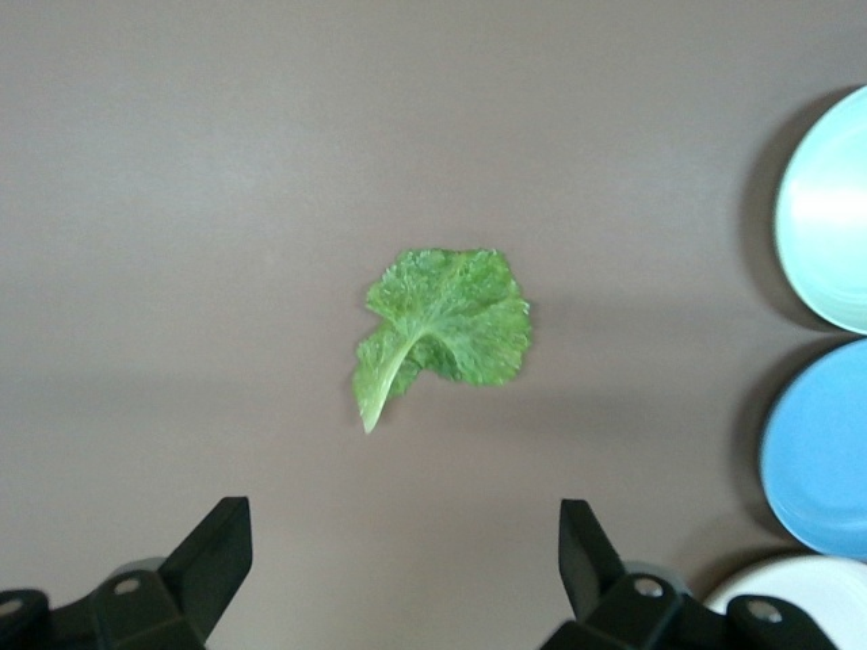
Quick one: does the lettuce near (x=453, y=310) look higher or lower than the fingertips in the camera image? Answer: In the camera image, the lettuce near (x=453, y=310) appears higher than the fingertips.
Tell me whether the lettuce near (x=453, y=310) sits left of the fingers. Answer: no
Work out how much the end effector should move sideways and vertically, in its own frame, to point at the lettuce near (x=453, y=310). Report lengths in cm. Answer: Shift 2.2 cm to the right and 5.6 cm up.
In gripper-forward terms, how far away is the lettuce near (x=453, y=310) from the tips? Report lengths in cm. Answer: The lettuce near (x=453, y=310): 25.9 cm.
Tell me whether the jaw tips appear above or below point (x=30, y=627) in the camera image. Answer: In the camera image, the jaw tips are above point (x=30, y=627).
